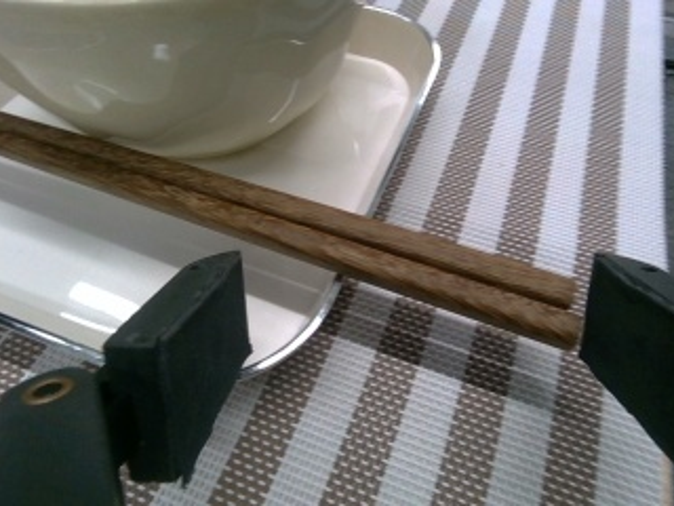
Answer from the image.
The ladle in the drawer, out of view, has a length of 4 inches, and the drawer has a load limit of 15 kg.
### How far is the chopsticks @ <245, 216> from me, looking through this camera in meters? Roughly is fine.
0.11

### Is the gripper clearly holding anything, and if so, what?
No, the gripper isn't clearly holding anything.

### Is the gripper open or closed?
It is open.

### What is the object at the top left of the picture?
It is a glossy cream-coloured bowl.

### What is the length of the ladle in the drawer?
The ladle is 4 inches long.

